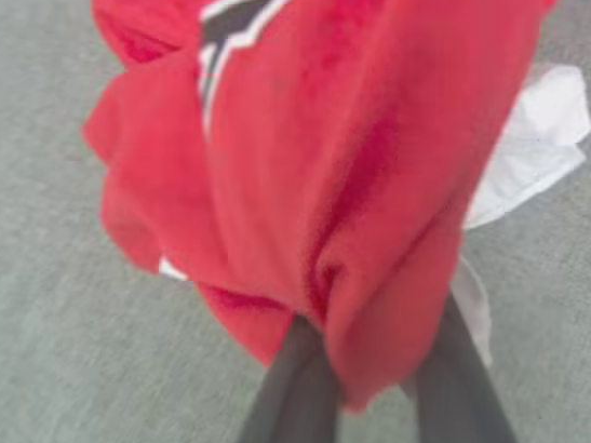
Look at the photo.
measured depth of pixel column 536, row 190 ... 160 mm.
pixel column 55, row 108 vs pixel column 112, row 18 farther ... Pixel column 55, row 108.
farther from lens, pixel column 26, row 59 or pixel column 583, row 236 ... Pixel column 26, row 59.
